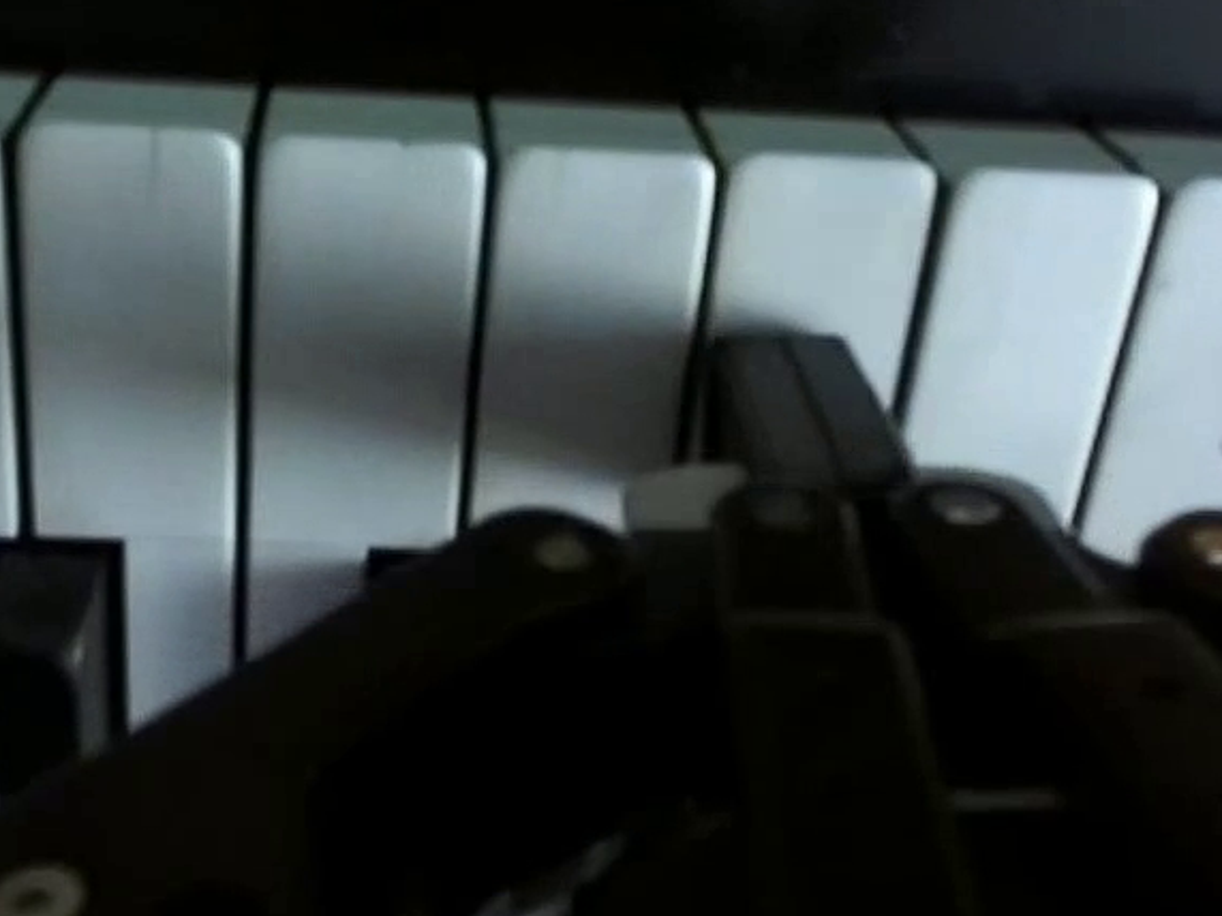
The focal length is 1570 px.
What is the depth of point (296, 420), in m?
0.167
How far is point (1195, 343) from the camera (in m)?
0.171
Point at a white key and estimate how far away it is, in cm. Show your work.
Position in the image: (127, 142)
Endpoints: (27, 397), (238, 405)
Apparent size = sqrt((238 - 27)^2 + (405 - 397)^2) = 211 px
True size ≈ 2.2 cm
Depth = focal length * true size / apparent size = 1570 * 2.2 / 211 = 16.4 cm
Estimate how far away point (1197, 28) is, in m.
0.177
